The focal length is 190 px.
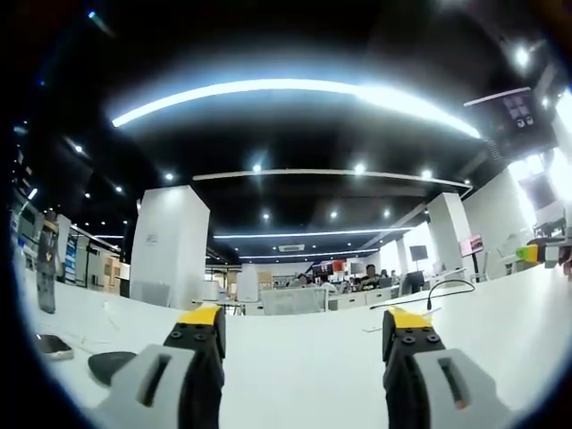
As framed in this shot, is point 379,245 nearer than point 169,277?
No

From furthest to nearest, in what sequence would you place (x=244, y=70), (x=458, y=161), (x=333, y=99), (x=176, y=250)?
(x=458, y=161), (x=176, y=250), (x=333, y=99), (x=244, y=70)

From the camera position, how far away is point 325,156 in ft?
9.669

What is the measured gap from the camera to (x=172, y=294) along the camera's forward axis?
6.532ft

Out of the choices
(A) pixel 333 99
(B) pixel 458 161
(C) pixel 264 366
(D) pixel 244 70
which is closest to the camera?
(C) pixel 264 366

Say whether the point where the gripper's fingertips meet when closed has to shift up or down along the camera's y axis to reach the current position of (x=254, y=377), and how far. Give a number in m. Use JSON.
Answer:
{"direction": "down", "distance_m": 0.206}

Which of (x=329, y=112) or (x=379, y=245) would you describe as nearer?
(x=329, y=112)

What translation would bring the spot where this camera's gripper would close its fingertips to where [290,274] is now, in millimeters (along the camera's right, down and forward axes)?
(-323, 1590, 5391)

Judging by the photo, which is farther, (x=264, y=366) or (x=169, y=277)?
(x=169, y=277)

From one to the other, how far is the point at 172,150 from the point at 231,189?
1472 millimetres

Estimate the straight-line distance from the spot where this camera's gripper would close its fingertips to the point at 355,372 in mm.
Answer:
229

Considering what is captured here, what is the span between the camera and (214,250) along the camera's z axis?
535.5 centimetres

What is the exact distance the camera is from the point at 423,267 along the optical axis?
537.4 cm

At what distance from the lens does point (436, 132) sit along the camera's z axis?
7.421ft

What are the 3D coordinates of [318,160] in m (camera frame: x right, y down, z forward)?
(0.295, -0.992, 3.036)

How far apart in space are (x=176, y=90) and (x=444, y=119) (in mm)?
3293

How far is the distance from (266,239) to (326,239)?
1.748 m

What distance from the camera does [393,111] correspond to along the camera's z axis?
204.1 cm

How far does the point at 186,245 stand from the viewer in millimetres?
2499

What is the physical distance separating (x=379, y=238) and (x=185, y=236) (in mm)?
5344

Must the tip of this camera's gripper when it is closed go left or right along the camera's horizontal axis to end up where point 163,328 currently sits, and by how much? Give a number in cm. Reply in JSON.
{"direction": "left", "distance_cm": 45.3}

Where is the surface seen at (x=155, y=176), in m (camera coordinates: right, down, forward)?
(-2.888, -0.863, 2.852)

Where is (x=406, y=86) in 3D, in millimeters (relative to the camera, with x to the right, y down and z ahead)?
(1303, -1657, 1630)

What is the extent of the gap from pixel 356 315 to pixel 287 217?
4.222 m

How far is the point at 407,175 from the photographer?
3.120 meters

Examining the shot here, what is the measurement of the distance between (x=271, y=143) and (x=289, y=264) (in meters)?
3.902

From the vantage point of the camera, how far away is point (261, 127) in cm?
232.3
